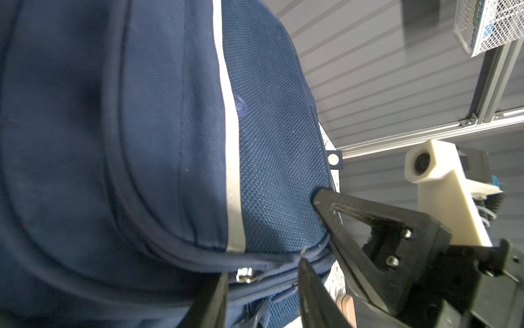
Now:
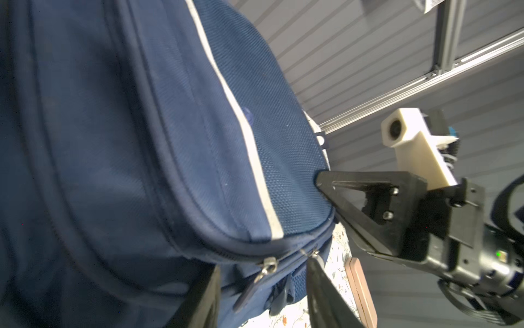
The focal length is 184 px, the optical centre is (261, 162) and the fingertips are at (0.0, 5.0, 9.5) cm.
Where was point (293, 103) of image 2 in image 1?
[307, 112]
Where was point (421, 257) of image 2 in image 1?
[425, 327]
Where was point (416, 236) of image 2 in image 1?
[424, 298]
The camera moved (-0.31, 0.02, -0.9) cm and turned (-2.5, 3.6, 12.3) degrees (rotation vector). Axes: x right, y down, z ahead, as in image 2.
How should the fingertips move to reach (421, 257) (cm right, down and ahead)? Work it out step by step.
Same point in image 1: (425, 327)
Lens distortion: small, but non-square pixels can throw off triangulation
Estimated depth ~ 11.8 cm
Right of the camera ~ 10.3 cm
Down from the camera ~ 5.7 cm
From the fingertips = (right, down, depth) - fingertips = (10.3, 5.7, 11.8) - (0.0, 5.0, 9.5) = (10.3, 0.7, 2.3) cm
Would the fingertips close on that exact spot? no
